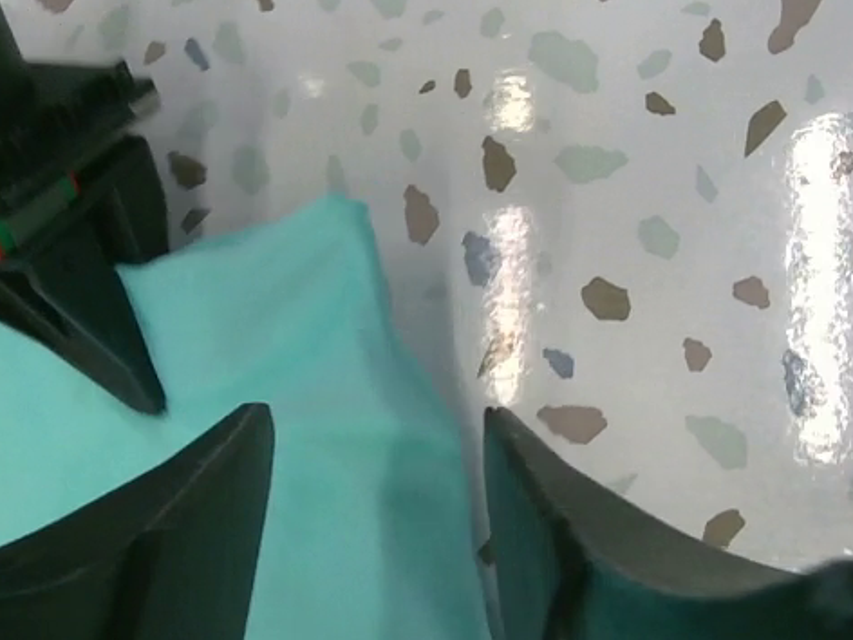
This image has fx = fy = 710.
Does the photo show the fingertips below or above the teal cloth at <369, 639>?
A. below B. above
B
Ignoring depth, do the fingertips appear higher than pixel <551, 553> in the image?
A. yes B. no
A
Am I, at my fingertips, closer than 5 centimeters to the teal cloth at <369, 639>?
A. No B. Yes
A
